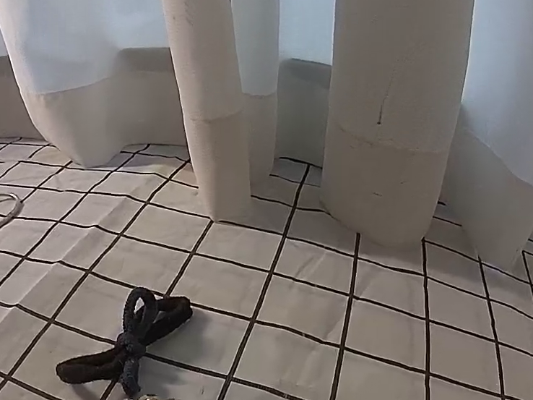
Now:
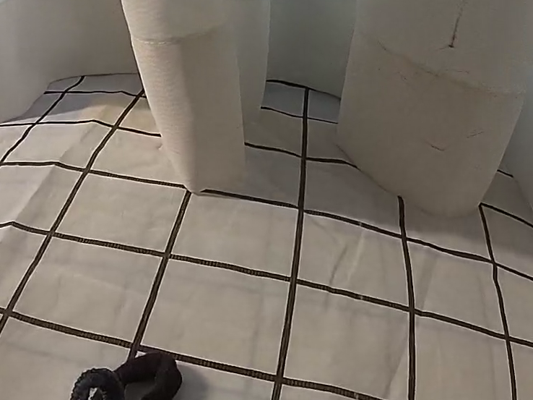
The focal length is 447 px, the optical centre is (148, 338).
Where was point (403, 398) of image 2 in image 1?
[337, 341]
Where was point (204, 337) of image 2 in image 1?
[209, 296]
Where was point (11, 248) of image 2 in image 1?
[94, 239]
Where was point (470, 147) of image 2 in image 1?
[402, 192]
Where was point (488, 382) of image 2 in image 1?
[407, 342]
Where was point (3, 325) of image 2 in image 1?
[84, 277]
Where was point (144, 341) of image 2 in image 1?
[172, 294]
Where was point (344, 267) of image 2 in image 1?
[307, 269]
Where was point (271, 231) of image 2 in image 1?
[262, 246]
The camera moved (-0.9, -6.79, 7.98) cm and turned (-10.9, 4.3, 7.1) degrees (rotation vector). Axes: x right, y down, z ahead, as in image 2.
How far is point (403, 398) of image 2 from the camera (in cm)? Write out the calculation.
In image 1: (337, 341)
Lens distortion: too large to triangulate
Depth ≈ 12.7 cm
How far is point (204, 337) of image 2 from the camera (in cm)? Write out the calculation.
In image 1: (209, 296)
Lens distortion: small
With the camera's turn undone = (209, 296) rotated by (10.9, -4.3, -7.1) degrees = (166, 203)
Disparity in y = 203 − 337 = -134 px
Pixels from centre = 203 − 338 = -135 px
Depth = (focal length × move down − pixels from centre × move ahead) ÷ disparity = (447 × (-6.79) − (-135) × 7.98) ÷ (-134) = (-3035.13 − (-1077.3)) ÷ (-134) = -1957.83 ÷ (-134) = 14.6 cm
